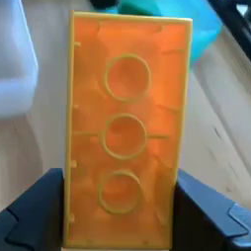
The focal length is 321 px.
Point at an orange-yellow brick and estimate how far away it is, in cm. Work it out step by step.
Pixel: (131, 171)
Opposite edges: (117, 249), (131, 16)
Apparent size = sqrt((131 - 117)**2 + (249 - 16)**2) = 233 px
Physical size ~ 6.5 cm
Distance from the camera = focal length * physical size / apparent size = 321 * 6.5 / 233 = 9.0 cm
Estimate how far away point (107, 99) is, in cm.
8.7
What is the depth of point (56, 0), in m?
0.49
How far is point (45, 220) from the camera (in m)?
0.07
